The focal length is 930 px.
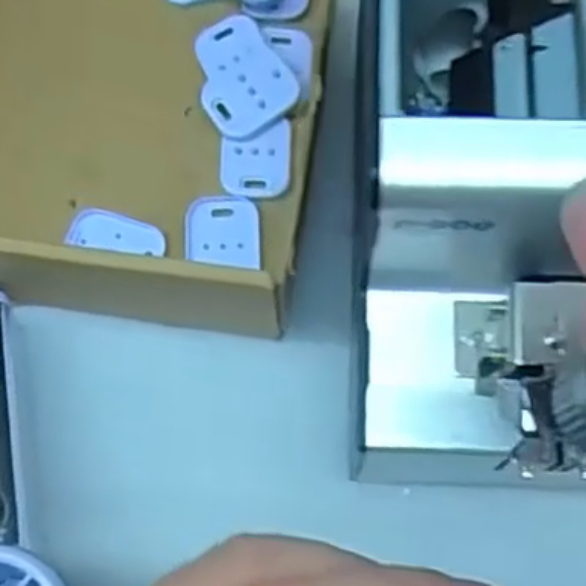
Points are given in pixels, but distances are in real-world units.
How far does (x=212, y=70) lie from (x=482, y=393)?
0.635 feet

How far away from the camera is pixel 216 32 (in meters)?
0.41

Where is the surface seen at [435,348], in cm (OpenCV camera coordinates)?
(4.5, 1.7, 29.2)

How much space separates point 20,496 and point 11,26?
21.6 cm

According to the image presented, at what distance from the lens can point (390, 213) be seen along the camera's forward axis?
251 millimetres

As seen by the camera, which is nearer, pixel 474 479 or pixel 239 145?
pixel 474 479

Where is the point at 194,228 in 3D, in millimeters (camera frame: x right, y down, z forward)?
(-41, -26, 384)

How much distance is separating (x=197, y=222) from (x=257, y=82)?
0.07 metres

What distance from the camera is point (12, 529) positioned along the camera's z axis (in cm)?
31.3

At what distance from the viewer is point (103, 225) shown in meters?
0.38

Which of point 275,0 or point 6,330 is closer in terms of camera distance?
point 6,330

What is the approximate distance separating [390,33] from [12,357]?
0.18 m

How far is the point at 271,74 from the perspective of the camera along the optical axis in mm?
395

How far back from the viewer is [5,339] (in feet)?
1.13

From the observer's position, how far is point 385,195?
0.24 m

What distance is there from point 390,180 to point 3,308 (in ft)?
0.57

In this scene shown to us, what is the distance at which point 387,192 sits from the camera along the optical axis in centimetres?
24.4

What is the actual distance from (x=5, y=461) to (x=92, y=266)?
86 mm

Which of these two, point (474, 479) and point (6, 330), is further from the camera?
point (6, 330)

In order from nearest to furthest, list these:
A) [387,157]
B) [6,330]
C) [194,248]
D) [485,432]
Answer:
[387,157]
[485,432]
[6,330]
[194,248]

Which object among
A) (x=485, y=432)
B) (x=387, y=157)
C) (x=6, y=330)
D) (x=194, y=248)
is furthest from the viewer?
(x=194, y=248)

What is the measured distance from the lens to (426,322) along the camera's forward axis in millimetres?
293

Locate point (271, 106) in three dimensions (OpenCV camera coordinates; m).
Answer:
(-0.009, -0.078, 0.393)
